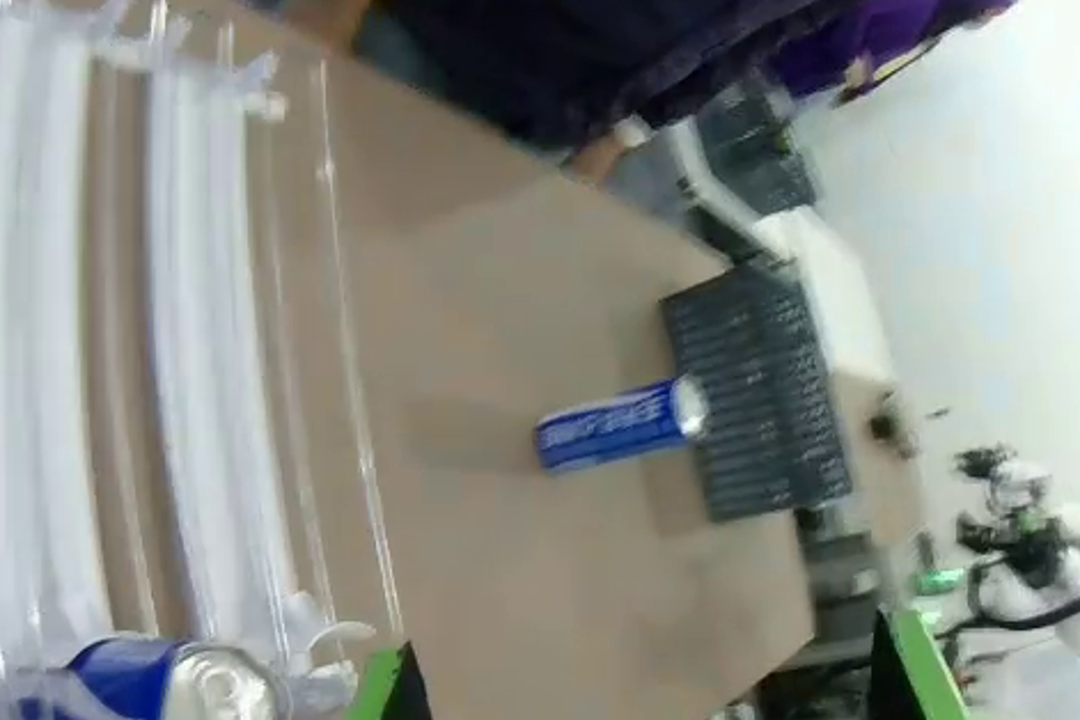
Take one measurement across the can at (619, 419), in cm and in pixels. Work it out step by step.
Physical span ≈ 5.0 cm
Endpoints: (614, 397), (629, 457)
Apparent span = sqrt((629 - 614)^2 + (457 - 397)^2) = 62 px
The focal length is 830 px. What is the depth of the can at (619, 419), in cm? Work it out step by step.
Distance = focal length * physical span / apparent span = 830 * 5.0 / 62 = 66.9 cm
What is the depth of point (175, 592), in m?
0.35
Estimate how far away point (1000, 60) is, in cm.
422.3
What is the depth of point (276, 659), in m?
0.39
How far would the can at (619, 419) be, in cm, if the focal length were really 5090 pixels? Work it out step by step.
Distance = focal length * physical span / apparent span = 5090 * 5.0 / 62 = 410.5 cm
